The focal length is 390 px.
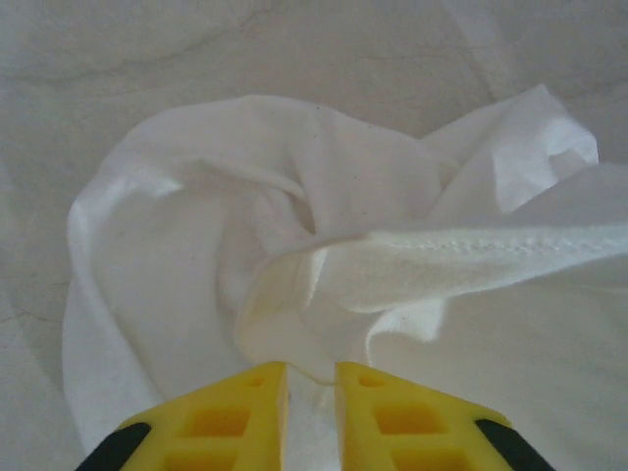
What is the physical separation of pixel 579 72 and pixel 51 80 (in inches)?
13.95

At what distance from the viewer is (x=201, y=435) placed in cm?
7.0

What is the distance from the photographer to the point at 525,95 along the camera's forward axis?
210 mm

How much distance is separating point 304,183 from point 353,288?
0.054m

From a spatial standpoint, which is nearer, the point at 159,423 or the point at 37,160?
the point at 159,423

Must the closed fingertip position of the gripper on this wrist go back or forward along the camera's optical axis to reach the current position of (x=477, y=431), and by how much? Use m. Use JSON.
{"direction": "back", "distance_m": 0.032}

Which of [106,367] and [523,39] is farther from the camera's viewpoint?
[523,39]

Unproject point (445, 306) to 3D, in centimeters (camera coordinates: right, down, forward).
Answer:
(6.0, 3.0, 16.8)

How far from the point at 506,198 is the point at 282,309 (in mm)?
122

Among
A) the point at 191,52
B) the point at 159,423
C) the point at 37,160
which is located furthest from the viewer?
the point at 191,52

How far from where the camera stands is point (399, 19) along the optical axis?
25.9cm

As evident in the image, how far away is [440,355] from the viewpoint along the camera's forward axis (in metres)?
0.171

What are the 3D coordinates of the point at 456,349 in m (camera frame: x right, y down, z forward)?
(0.067, 0.051, 0.173)

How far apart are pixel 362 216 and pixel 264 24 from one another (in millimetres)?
138

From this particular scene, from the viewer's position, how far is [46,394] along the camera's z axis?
0.169 meters

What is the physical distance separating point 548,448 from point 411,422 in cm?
15.2

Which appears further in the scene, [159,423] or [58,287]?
[58,287]

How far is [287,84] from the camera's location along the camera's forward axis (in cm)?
22.8

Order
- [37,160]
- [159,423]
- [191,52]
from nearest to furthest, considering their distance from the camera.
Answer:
[159,423] → [37,160] → [191,52]

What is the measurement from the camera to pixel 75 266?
15.9 centimetres

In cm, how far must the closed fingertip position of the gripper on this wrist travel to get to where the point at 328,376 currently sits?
5.5

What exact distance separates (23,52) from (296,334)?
0.651ft

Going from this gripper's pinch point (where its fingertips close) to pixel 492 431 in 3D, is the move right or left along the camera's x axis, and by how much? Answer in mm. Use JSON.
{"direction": "right", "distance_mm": 28}

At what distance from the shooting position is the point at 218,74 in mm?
219

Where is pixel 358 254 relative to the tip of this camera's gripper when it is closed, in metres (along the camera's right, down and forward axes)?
(0.018, -0.029, 0.050)

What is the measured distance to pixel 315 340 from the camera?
0.152m

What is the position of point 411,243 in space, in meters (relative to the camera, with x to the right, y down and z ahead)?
(0.036, 0.002, 0.135)
